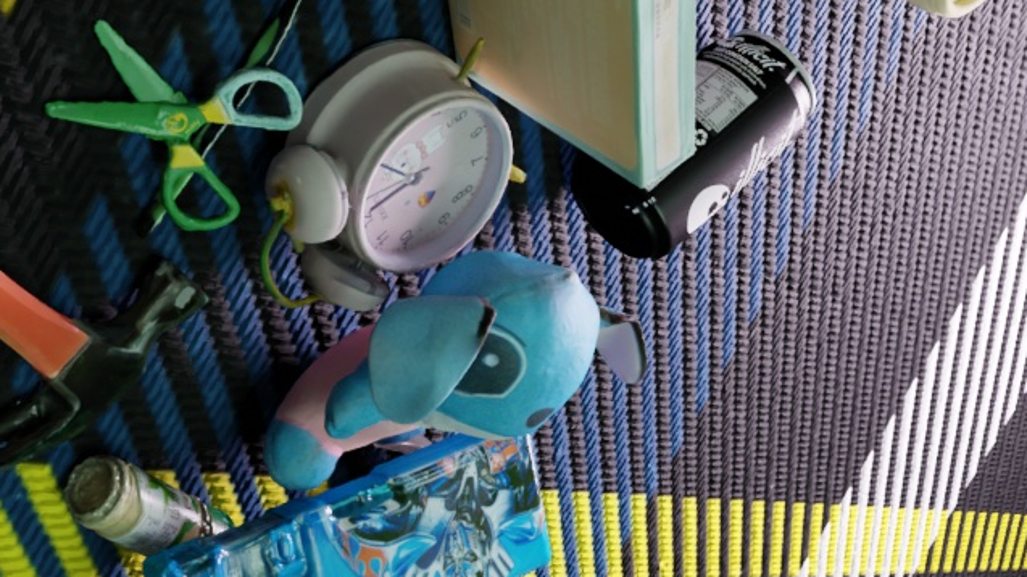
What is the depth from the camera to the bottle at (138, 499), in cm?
78.1
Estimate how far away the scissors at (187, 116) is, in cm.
67.4
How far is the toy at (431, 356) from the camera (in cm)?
80.2
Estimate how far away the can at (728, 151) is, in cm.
90.6
